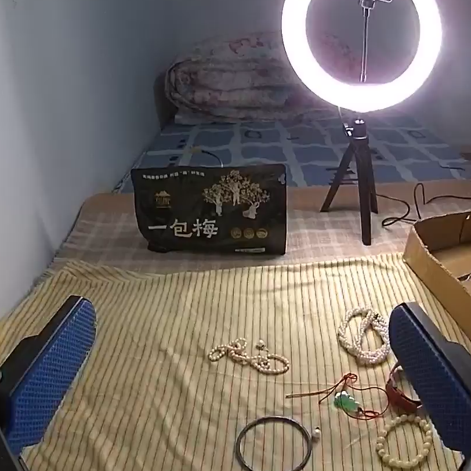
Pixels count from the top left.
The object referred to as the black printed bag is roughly 23.9 centimetres long.
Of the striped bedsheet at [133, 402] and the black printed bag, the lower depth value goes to the striped bedsheet.
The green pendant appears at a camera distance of 32.2 centimetres.
